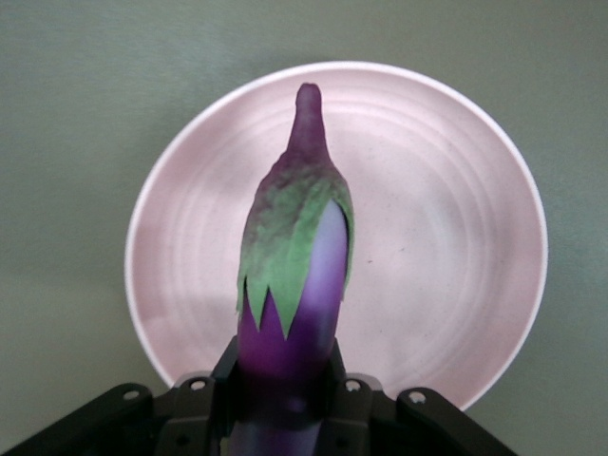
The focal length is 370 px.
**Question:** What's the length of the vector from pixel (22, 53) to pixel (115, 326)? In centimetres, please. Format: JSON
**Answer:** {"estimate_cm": 14.0}

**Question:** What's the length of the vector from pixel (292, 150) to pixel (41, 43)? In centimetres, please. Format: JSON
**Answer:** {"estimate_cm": 13.8}

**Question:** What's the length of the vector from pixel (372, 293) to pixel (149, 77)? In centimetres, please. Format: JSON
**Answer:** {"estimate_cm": 15.3}

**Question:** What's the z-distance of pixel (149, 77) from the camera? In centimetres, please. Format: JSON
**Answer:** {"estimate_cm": 17.0}

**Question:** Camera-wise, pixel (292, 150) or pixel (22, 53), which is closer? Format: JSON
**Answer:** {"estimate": "pixel (292, 150)"}

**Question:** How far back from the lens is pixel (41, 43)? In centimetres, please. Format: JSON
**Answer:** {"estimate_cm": 16.4}

